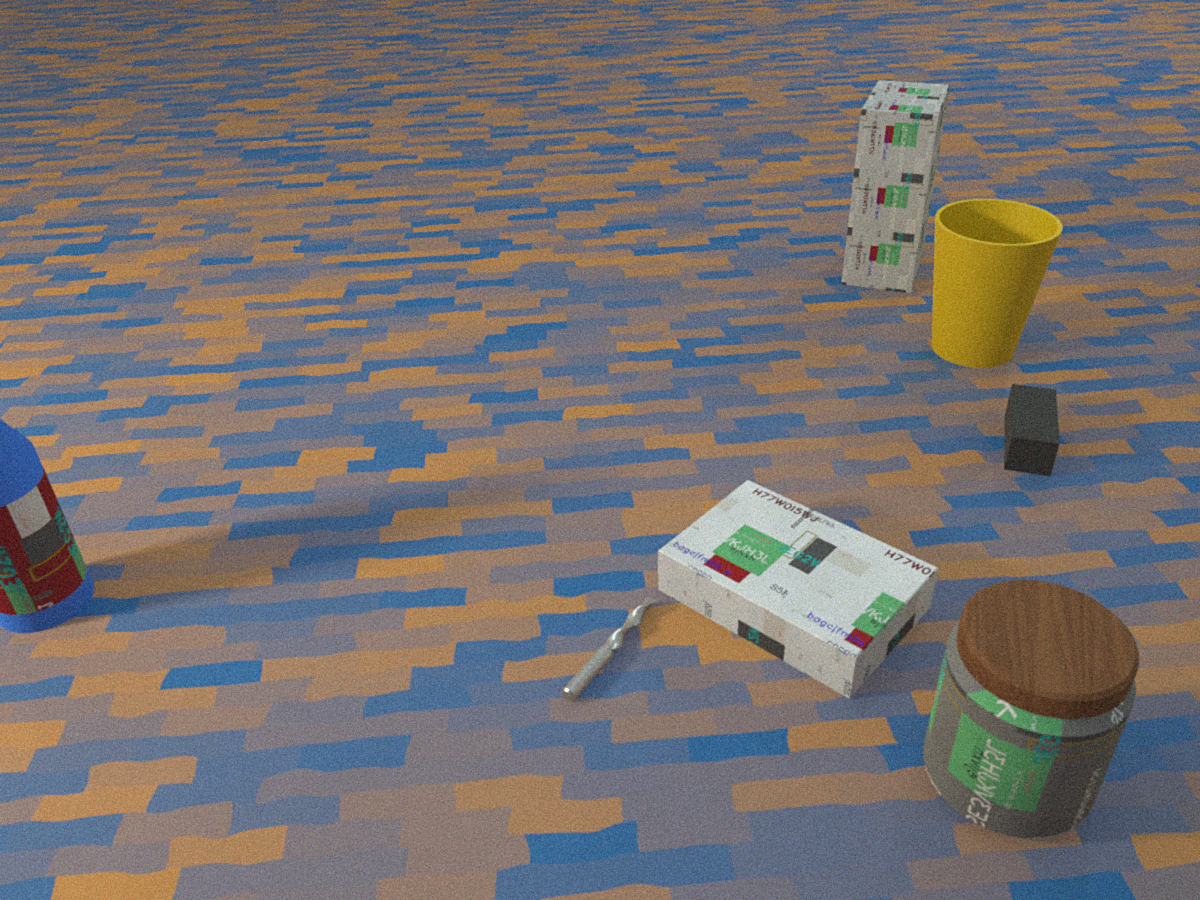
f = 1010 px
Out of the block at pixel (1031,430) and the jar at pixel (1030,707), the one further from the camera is the block.
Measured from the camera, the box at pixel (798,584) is 22.0 inches away.
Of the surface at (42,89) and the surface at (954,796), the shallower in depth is the surface at (954,796).
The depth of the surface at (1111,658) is 16.6 inches.
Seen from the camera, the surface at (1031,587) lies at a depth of 18.0 inches.
